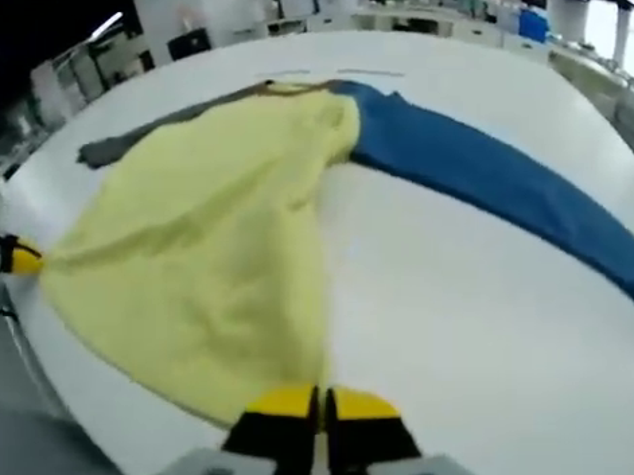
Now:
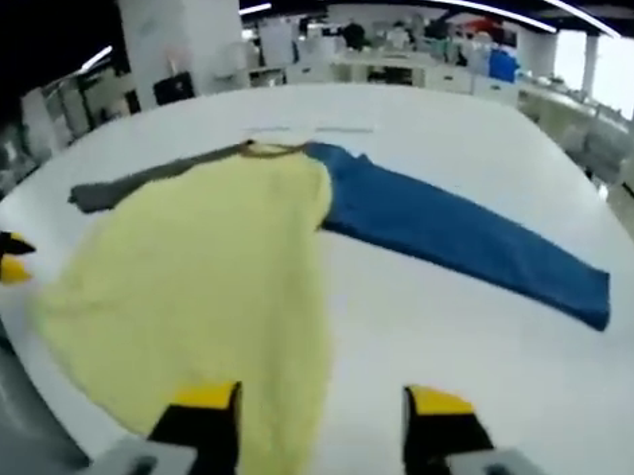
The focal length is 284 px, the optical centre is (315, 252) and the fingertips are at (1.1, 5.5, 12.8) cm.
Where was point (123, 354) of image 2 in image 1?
[124, 310]
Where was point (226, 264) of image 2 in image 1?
[240, 206]
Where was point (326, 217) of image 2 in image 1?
[353, 150]
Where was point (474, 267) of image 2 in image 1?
[513, 213]
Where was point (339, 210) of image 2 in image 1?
[367, 143]
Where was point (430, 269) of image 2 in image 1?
[463, 211]
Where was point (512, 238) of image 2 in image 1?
[553, 189]
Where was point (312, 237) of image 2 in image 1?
[338, 173]
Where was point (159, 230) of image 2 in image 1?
[167, 176]
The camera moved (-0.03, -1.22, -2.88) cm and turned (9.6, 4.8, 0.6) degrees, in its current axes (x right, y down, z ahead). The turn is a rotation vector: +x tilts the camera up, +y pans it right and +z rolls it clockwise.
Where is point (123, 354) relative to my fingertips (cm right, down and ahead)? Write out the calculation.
In image 1: (124, 310)
Lens distortion: too large to triangulate
Depth ≈ 17.8 cm
Right of the camera ≈ -15.4 cm
Down from the camera ≈ 8.2 cm
From the fingertips = (right, down, depth) - fingertips = (-15.4, 8.2, 17.8) - (1.1, 5.5, 12.8) = (-16.5, 2.7, 5.0) cm
If I closed now, would that point be between the fingertips? no
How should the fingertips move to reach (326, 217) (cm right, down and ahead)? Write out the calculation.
In image 1: (353, 150)
Lens distortion: too large to triangulate
Depth ≈ 27.4 cm
Right of the camera = (x - centre x) * depth / focal length = (326 - 315) * 27.4 / 284 = 1.1 cm
Down from the camera = (y - centre y) * depth / focal length = (217 - 252) * 27.4 / 284 = -3.4 cm
From the fingertips = (right, down, depth) - fingertips = (1.1, -3.4, 27.4) - (1.1, 5.5, 12.8) = (0.0, -8.9, 14.6) cm
If I closed now, would that point be between the fingertips? no
